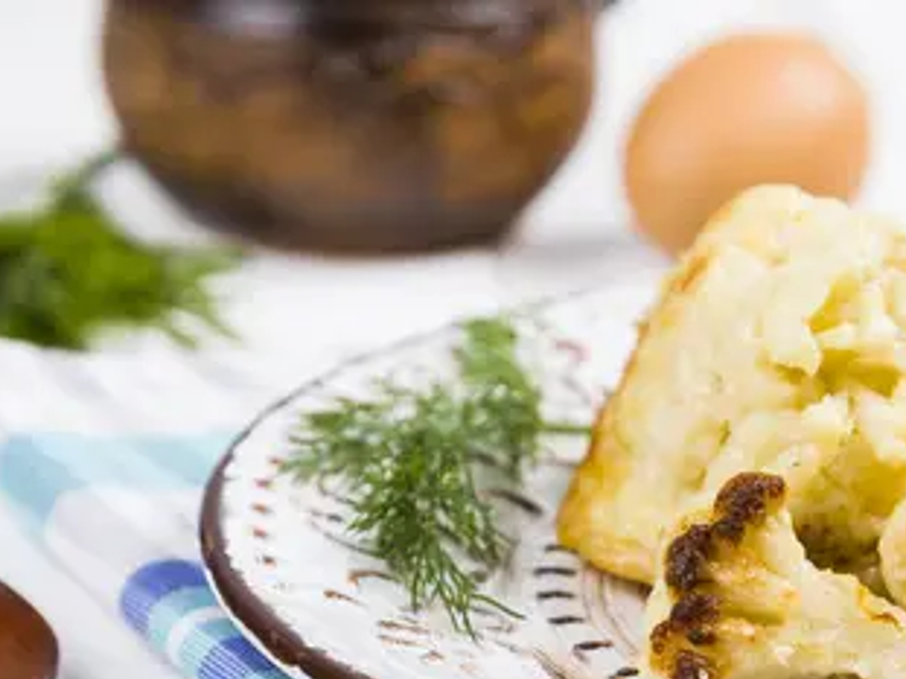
Depth reading at the dill sprig near (432, 467)? I need it in inches. Return JSON.
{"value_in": 26.9}
What depth would a depth sensor at the camera report for the battered cauliflower piece near (767, 386)? I need it in inches. Return JSON.
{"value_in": 25.4}
I'd like the distance from the camera to the brown egg. I need it in inches. Return JSON.
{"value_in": 35.4}
